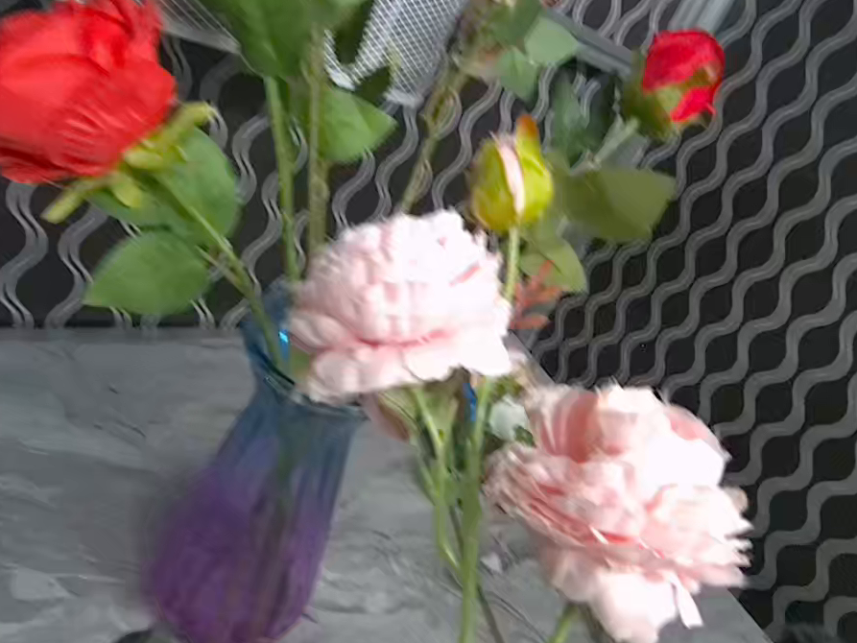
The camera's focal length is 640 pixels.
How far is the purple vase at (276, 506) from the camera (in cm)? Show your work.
Physical size ≈ 9.0 cm
Endpoints: (197, 475), (330, 528)
Size in pixels = √((330 - 197)² + (528 - 475)²) = 143 px
Distance = focal length × physical size / size in pixels = 640 × 9.0 / 143 = 40.3 cm
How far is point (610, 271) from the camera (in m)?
0.928
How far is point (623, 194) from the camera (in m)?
0.324
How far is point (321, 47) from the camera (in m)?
0.326
